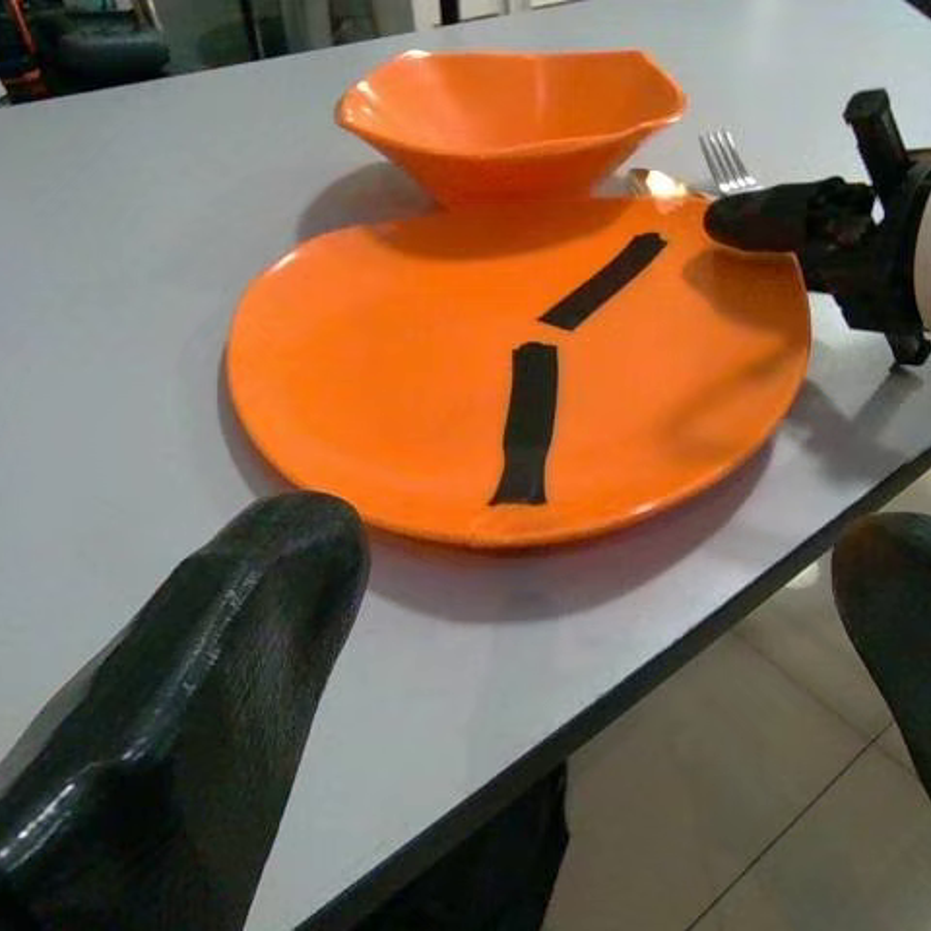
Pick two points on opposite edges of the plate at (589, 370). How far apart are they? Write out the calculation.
Physical size: about 21.5 cm
Edges: (230, 395), (807, 356)
Apparent size = sqrt((807 - 230)^2 + (395 - 356)^2) = 578 px
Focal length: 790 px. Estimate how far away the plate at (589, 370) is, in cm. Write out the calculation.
Distance from the camera = focal length * physical size / apparent size = 790 * 21.5 / 578 = 29.4 cm
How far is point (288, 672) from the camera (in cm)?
7.8
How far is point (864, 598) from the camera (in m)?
0.099
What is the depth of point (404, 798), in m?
0.190
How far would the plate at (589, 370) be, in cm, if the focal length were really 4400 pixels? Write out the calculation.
Distance from the camera = focal length * physical size / apparent size = 4400 * 21.5 / 578 = 163.7 cm
